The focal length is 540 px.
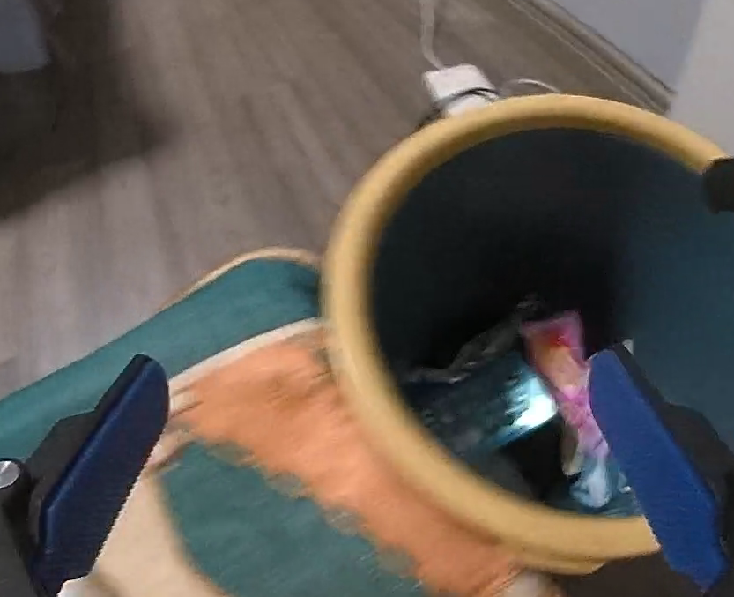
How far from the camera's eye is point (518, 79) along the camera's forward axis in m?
0.718

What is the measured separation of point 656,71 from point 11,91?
35.97 inches

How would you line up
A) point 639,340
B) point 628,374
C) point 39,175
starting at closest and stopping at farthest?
1. point 628,374
2. point 639,340
3. point 39,175

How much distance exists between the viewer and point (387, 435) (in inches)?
8.12

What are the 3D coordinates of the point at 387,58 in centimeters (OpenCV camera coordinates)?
(3.0, -36.0, 76.3)

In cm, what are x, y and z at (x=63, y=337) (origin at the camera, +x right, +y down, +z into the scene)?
(-33.9, 5.5, 54.3)

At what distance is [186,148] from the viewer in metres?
0.686

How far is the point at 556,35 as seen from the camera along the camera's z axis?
2.357 feet

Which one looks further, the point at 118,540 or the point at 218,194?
the point at 218,194

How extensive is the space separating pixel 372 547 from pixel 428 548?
0.022 metres

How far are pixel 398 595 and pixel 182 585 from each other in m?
0.090

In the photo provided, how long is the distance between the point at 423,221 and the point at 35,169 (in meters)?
0.673

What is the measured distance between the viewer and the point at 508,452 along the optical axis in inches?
15.90

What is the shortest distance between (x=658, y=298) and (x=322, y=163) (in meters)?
0.435

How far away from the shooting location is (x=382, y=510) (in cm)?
21.2

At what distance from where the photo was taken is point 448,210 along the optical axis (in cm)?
31.6

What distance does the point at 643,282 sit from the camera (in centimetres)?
36.3

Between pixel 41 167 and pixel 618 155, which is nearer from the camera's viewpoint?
pixel 618 155

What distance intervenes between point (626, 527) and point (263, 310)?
190mm

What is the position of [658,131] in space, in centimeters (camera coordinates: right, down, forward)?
(17.6, -9.4, 28.0)

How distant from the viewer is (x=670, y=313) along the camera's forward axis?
0.351 meters

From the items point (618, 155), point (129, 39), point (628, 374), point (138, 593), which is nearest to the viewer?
point (628, 374)
